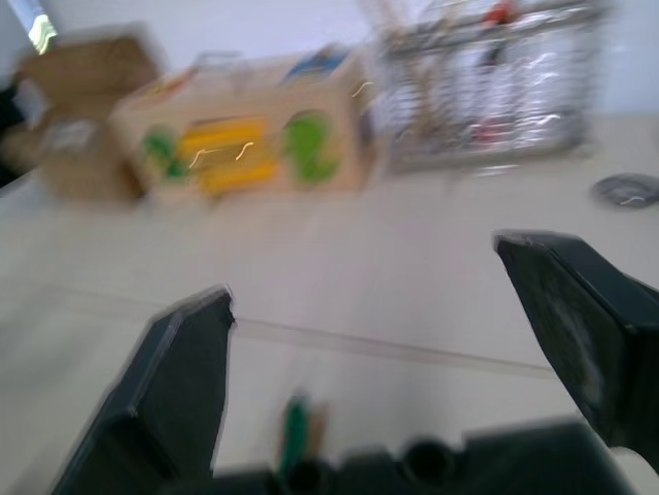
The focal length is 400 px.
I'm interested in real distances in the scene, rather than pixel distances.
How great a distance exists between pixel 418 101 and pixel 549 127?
0.423 feet

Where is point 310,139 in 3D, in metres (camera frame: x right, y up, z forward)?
(-0.020, 0.103, 0.408)

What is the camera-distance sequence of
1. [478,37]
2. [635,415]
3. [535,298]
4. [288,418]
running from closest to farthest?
[635,415], [535,298], [288,418], [478,37]

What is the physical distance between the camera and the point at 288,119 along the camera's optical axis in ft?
1.31

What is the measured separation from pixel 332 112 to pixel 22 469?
35.5 cm

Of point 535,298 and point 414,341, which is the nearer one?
point 535,298

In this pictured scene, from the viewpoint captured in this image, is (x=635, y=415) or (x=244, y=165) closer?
(x=635, y=415)

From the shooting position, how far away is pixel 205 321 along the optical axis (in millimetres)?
89

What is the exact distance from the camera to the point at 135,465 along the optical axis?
2.48 inches

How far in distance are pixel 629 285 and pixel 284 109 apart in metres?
0.37

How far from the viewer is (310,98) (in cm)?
38.2

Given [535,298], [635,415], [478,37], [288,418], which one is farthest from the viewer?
[478,37]

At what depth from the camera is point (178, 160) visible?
0.46 metres

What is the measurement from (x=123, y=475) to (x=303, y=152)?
1.239 ft

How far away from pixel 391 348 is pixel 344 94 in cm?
24.1

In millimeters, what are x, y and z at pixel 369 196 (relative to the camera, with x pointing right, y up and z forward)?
(38, 45, 397)

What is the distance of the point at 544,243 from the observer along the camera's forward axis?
0.263 feet

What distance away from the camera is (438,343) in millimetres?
259

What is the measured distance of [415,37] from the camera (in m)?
0.35

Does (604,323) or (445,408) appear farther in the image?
(445,408)

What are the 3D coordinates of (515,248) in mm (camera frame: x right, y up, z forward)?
(43, -1, 93)

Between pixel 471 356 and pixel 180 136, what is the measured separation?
0.36m

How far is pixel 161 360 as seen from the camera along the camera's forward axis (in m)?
0.07
